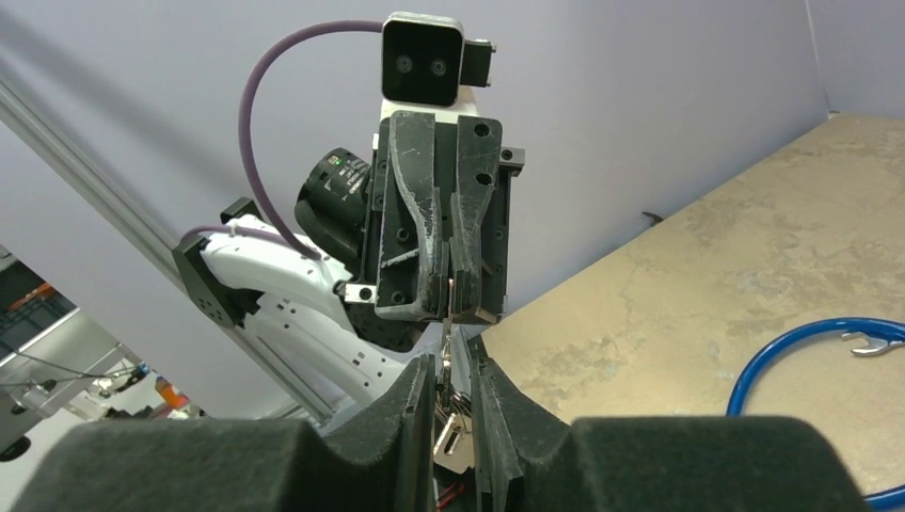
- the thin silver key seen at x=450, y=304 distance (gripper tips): 1.3 cm.
